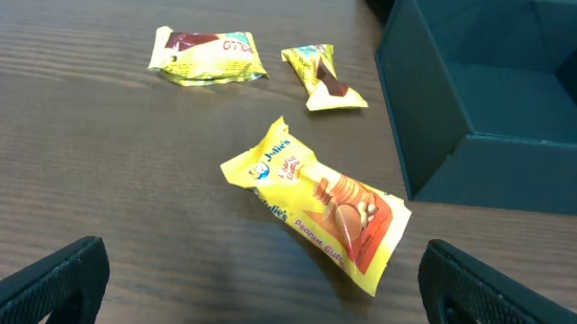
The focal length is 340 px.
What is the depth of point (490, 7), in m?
0.316
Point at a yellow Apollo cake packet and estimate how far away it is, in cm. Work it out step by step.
Pixel: (197, 58)
Endpoints: (152, 54), (259, 62)
Span in the image = sqrt((259 - 152)^2 + (62 - 54)^2) = 107 px
Actual span ≈ 9.5 cm
Depth = focal length * actual span / span in the image = 340 * 9.5 / 107 = 30.2 cm
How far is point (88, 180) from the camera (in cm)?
24.4
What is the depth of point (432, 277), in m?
0.089
